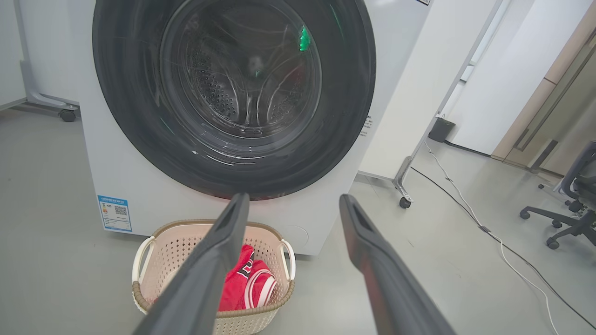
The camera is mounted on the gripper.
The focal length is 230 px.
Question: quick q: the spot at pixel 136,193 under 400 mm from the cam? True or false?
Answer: False.

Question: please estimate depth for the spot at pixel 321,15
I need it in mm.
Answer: Somewhere near 352 mm.

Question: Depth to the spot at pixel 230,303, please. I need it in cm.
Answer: That's 43.3 cm.

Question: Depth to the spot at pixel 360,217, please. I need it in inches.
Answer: It's roughly 3.4 in from the lens.

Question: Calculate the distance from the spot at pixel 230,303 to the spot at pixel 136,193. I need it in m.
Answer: Around 0.323 m.

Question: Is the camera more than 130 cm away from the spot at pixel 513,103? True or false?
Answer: True.

